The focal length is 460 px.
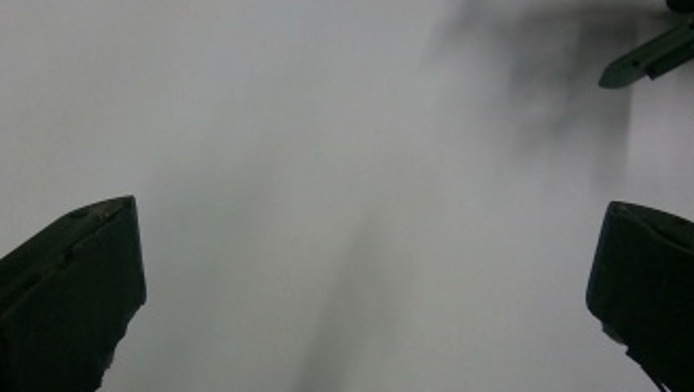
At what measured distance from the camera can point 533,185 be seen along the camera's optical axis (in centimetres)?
26.0

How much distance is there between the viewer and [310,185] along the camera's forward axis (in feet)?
0.804

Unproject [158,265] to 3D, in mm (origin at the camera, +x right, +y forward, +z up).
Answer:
(-91, 216, -34)

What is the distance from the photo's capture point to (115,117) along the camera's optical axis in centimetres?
25.3

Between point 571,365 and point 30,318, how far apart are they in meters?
0.223

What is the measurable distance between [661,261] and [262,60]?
25.0cm

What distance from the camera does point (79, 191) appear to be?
0.230m

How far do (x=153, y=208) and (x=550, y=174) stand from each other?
0.216 metres

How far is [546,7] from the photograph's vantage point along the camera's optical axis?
0.330 m

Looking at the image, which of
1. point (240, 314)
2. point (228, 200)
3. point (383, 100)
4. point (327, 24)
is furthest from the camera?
point (327, 24)

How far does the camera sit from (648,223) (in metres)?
0.080

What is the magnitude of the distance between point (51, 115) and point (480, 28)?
0.271 metres

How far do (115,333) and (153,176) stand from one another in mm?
174

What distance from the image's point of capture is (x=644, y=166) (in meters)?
0.273

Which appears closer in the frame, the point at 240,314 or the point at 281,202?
the point at 240,314

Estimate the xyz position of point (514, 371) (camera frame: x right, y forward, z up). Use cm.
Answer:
(7.6, 21.2, -8.0)

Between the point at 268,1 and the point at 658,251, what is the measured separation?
0.949ft

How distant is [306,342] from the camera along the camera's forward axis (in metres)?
0.207

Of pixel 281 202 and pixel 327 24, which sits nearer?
pixel 281 202

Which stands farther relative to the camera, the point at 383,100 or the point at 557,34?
the point at 557,34

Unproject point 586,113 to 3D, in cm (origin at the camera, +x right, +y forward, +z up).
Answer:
(14.6, 28.8, 5.0)

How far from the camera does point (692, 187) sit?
0.270 meters

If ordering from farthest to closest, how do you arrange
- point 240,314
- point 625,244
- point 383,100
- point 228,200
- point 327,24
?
point 327,24 > point 383,100 > point 228,200 > point 240,314 > point 625,244
